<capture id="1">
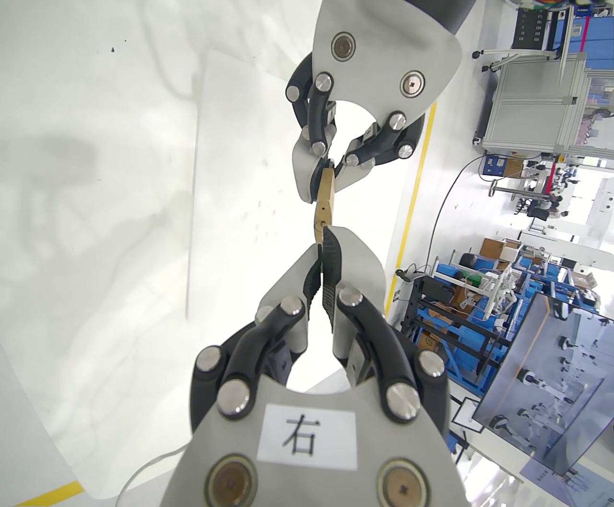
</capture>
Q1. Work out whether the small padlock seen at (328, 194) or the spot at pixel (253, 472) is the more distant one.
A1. the small padlock seen at (328, 194)

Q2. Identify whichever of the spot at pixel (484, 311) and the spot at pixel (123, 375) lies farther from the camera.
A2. the spot at pixel (484, 311)

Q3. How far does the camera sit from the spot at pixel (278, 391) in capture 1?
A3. 62mm

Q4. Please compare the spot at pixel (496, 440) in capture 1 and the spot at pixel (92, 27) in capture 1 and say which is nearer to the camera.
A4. the spot at pixel (92, 27) in capture 1

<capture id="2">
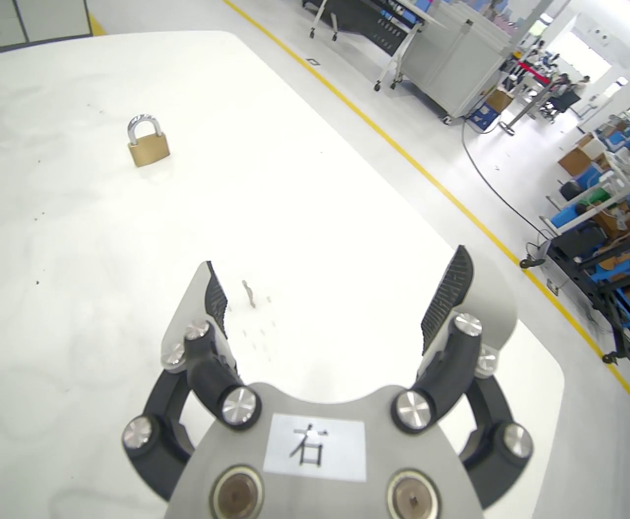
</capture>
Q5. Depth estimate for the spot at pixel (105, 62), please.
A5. 363mm

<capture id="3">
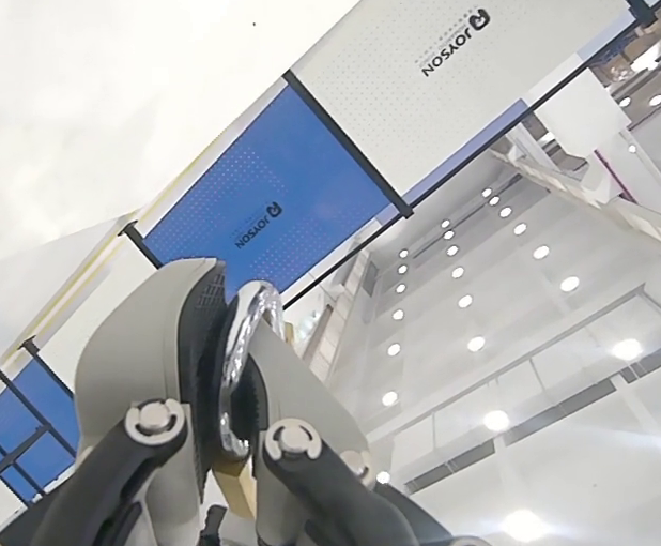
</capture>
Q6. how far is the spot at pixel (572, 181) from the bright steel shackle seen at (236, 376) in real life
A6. 7179mm

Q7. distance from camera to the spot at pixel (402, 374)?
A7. 6923mm

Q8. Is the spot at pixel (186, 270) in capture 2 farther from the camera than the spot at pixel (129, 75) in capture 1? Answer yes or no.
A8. yes

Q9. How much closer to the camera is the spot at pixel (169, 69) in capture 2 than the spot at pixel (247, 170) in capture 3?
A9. 2708mm

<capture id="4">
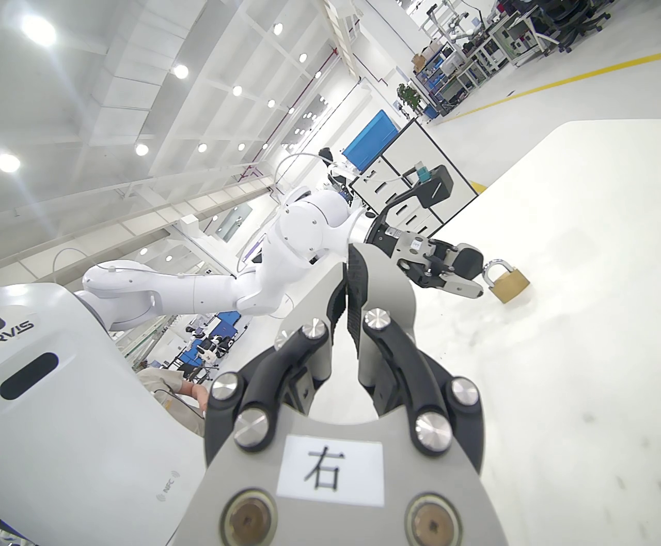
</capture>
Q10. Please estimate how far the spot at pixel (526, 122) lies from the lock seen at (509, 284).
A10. 3347mm

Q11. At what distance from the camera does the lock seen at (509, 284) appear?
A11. 323mm

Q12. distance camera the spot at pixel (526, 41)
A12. 3727mm

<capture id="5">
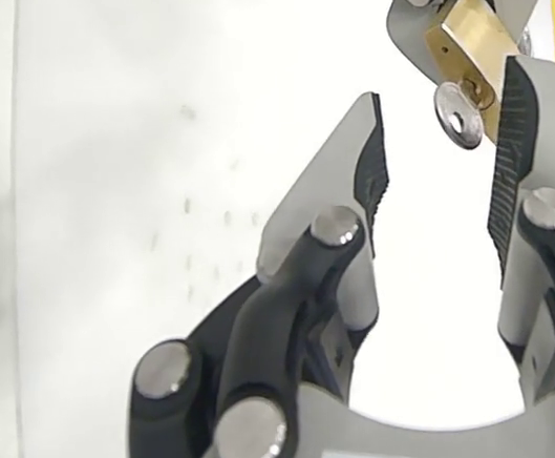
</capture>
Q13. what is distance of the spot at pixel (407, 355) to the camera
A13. 408mm

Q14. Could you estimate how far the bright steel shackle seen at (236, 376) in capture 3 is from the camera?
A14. 111mm

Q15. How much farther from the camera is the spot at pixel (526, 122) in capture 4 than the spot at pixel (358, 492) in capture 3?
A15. 2517mm

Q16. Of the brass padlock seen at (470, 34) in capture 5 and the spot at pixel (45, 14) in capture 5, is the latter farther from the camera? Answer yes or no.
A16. yes

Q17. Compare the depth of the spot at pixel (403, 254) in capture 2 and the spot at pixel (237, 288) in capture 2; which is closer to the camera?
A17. the spot at pixel (237, 288) in capture 2

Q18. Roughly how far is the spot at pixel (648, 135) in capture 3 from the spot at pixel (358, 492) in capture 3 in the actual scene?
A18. 7627mm

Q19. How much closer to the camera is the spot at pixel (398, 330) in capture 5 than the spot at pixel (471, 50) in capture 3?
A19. 2356mm

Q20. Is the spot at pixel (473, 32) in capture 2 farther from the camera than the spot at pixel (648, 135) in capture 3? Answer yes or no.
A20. no

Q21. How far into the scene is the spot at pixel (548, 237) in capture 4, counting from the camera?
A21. 346mm

